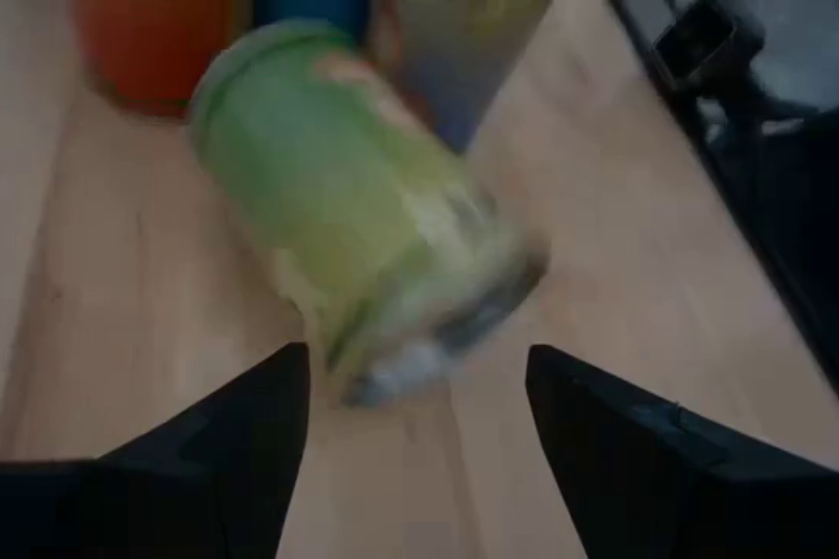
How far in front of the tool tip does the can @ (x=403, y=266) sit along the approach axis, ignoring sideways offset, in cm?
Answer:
1.8 centimeters
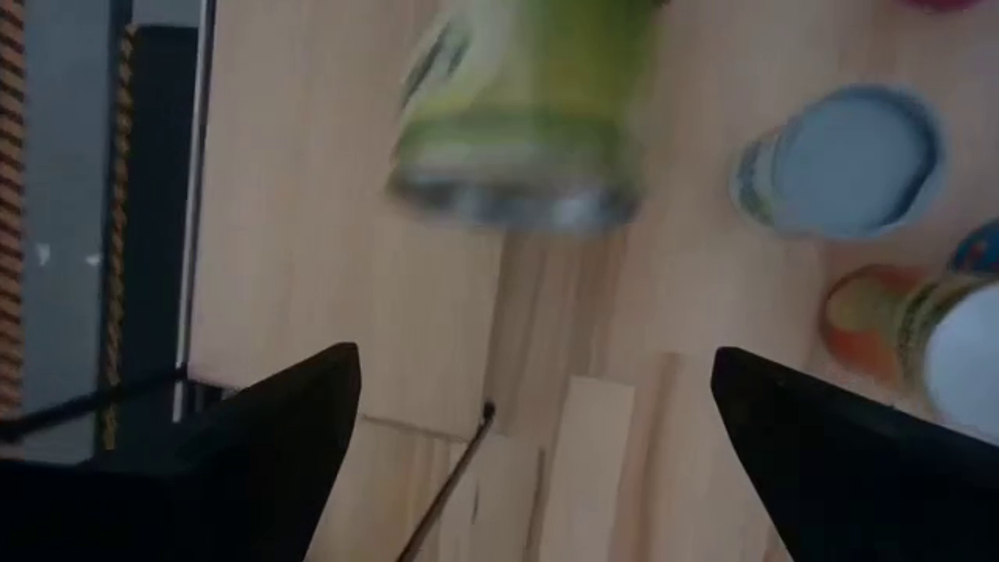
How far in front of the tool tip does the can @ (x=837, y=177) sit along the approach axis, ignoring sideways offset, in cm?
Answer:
11.6 centimeters
